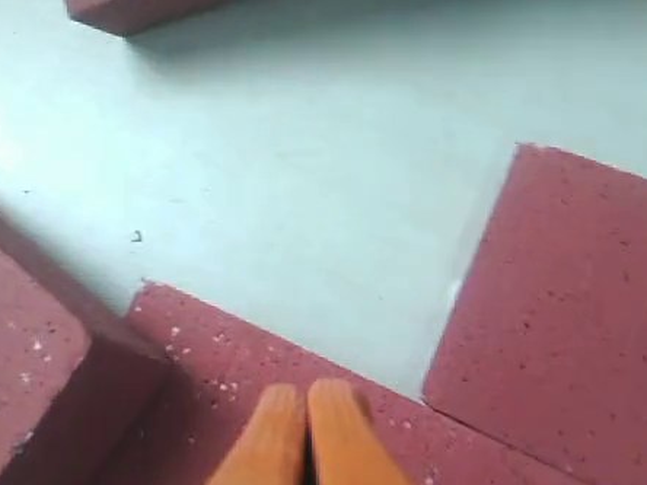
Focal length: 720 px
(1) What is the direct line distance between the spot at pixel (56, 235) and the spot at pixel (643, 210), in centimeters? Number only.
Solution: 28.3
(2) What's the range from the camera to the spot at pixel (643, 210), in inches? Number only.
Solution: 11.4
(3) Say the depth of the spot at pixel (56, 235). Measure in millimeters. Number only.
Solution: 380
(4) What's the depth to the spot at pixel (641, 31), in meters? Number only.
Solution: 0.361
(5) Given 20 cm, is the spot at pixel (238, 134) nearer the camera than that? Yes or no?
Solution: No
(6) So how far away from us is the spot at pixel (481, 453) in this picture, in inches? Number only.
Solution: 10.7
